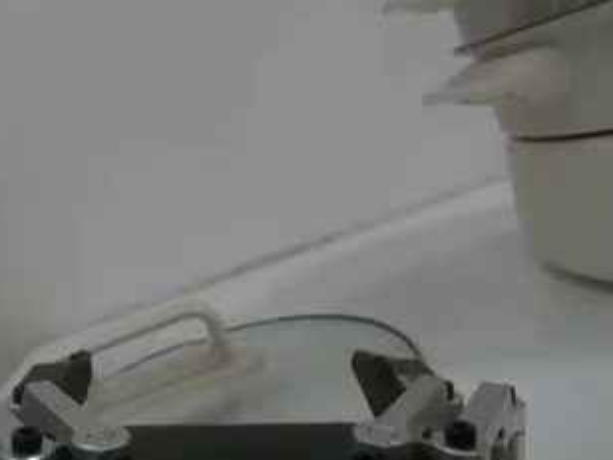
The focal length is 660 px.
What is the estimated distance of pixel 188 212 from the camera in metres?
0.702

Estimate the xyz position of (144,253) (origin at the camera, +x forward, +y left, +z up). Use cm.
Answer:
(70.2, 17.8, -2.6)

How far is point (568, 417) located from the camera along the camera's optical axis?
11.45 inches

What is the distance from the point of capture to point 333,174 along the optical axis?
0.718 m

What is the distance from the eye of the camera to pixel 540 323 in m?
0.378

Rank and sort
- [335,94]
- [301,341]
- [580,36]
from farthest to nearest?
[335,94] > [301,341] > [580,36]

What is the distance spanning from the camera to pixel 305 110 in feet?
2.300

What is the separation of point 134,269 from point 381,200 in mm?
277

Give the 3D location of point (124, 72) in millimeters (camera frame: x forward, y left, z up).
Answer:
(665, 191, 165)

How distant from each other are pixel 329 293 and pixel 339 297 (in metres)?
0.022

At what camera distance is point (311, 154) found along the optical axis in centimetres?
71.1

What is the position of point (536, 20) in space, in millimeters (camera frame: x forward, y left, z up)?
(333, -107, 99)

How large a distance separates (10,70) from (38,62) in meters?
0.031

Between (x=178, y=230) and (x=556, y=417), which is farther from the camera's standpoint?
(x=178, y=230)

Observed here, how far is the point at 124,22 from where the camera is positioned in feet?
2.154

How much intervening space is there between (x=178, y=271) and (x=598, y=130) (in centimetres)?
47.5

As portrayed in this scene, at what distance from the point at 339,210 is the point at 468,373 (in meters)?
0.390

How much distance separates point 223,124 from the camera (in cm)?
69.1

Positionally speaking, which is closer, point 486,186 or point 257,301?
point 257,301

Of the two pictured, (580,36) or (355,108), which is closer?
(580,36)

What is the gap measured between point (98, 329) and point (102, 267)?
0.067m

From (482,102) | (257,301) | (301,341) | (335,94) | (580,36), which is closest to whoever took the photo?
(580,36)

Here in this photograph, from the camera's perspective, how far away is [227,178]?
702mm
